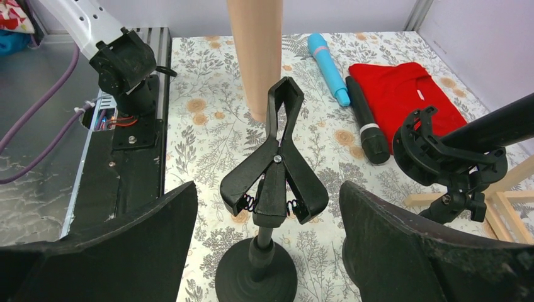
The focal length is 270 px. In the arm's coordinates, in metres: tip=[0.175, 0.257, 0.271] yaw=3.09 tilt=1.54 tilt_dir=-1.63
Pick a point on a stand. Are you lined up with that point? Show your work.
Stand: at (260, 279)
Spot straight below the gripper: (268, 187)
Offset right in the image ≈ 0.003 m
Offset up in the image ≈ 0.010 m (measured in the arm's xy plane; from this camera angle, the point appears below the landing spot)
Image right, in the arm's axes = (cos(yaw), sin(yaw)) = (cos(3.09), sin(3.09)) = (-0.999, 0.052)
Image up, in the arm's axes = (-sin(yaw), cos(yaw)) = (-0.052, -0.999)
Move = offset right · image right + offset up · image up = 0.003 · (-0.999, 0.052) + 0.010 · (-0.052, -0.999) = (-0.004, -0.010) m
Goal = tip + move = (0.175, 0.257) + (-0.004, -0.010) = (0.171, 0.247) m
Length of the move = √((-0.004)² + (-0.010)²) = 0.011 m
Lined up (within 0.02 m)? 0.011 < 0.02, so yes
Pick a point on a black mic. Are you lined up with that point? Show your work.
Black mic: at (375, 147)
Spot straight below the gripper: (268, 187)
Offset right in the image ≈ 0.200 m
Offset up in the image ≈ 0.224 m
Image right, in the arm's axes = (cos(yaw), sin(yaw)) = (cos(3.09), sin(3.09)) = (-0.999, 0.052)
Image up, in the arm's axes = (-sin(yaw), cos(yaw)) = (-0.052, -0.999)
Move = offset right · image right + offset up · image up = 0.200 · (-0.999, 0.052) + 0.224 · (-0.052, -0.999) = (-0.211, -0.213) m
Goal = tip + move = (0.175, 0.257) + (-0.211, -0.213) = (-0.036, 0.044) m
Length of the move = √((-0.211)² + (-0.213)²) = 0.300 m
Lined up (within 0.02 m)? 0.300 ≥ 0.02, so no
